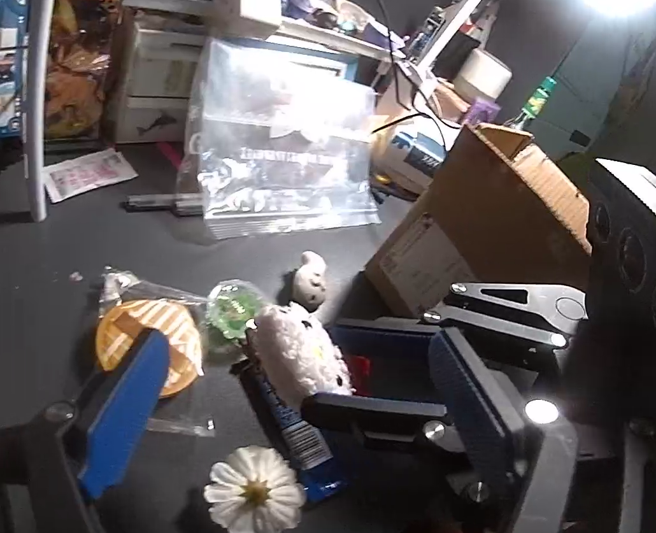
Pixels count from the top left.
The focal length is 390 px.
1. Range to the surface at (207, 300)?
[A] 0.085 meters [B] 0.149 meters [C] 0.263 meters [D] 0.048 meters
[C]
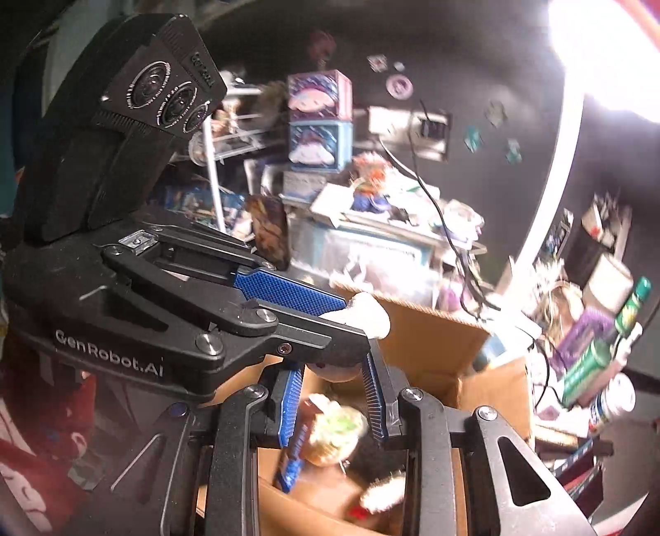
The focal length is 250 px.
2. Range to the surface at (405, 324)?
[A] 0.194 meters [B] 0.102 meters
[A]
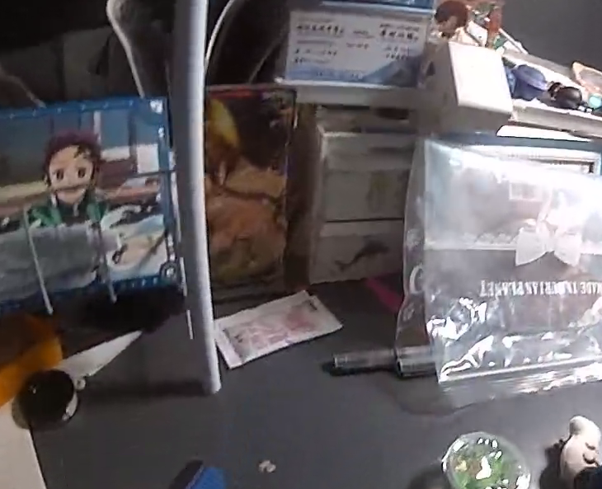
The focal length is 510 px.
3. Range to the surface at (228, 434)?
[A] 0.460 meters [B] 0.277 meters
[B]
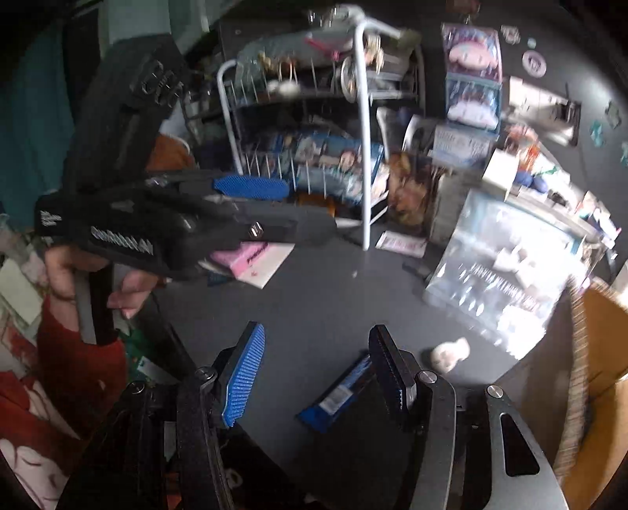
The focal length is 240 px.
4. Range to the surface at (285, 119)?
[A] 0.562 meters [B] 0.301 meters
[A]
